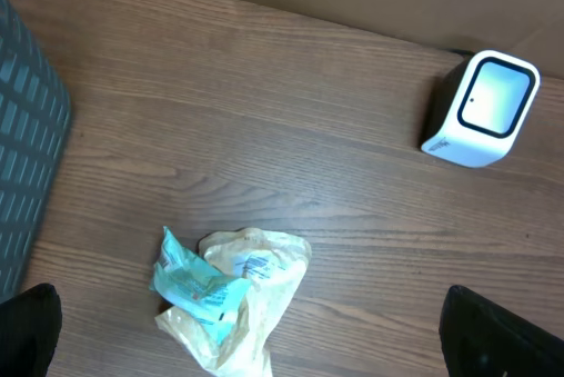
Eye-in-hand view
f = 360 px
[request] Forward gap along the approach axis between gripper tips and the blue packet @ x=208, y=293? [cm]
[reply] Around 21.0 centimeters.
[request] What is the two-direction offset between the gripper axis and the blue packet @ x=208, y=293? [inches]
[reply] 1.5 inches left and 7.8 inches down.
